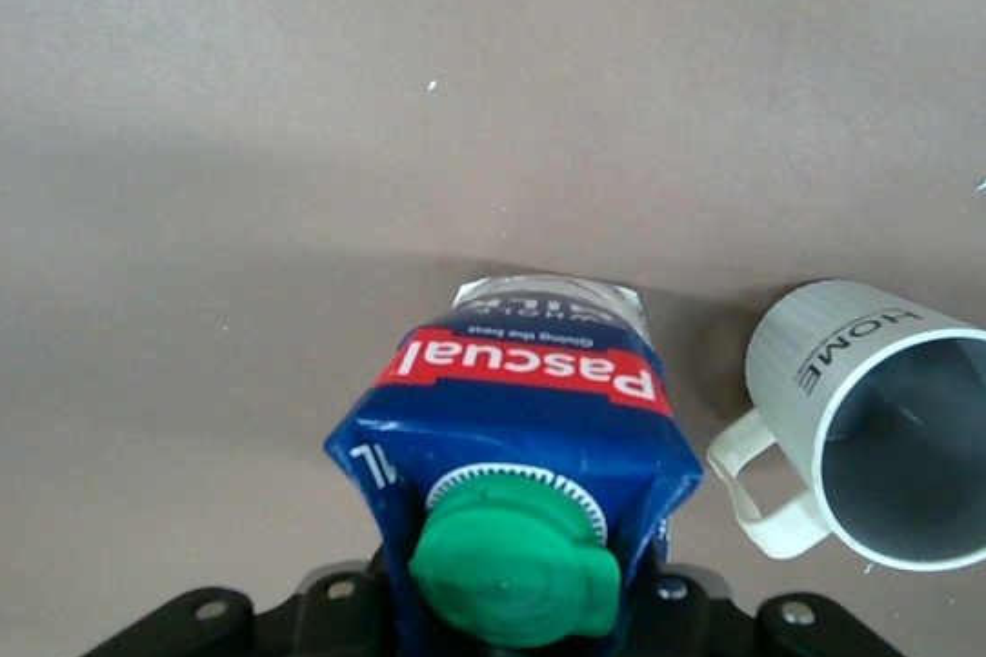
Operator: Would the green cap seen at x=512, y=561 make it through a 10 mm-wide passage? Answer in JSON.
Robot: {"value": false}
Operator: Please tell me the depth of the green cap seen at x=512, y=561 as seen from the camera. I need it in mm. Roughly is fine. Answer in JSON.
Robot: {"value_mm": 110}
